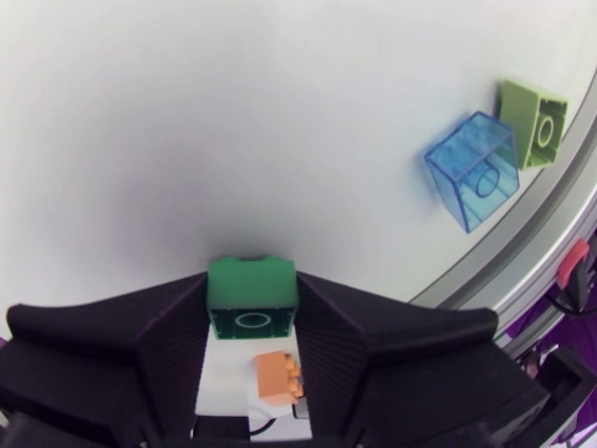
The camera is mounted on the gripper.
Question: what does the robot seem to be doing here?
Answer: it seems to be picking up or moving toy bricks on a white surface.

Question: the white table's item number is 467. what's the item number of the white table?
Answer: 467

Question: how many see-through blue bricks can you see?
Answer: there's one see-through blue brick.

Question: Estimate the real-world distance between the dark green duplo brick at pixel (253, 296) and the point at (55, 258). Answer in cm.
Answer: 9.8 centimetres

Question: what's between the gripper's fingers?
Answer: a dark green toy brick

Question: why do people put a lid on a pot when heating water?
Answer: the lid keeps heat in, so the water boils faster.

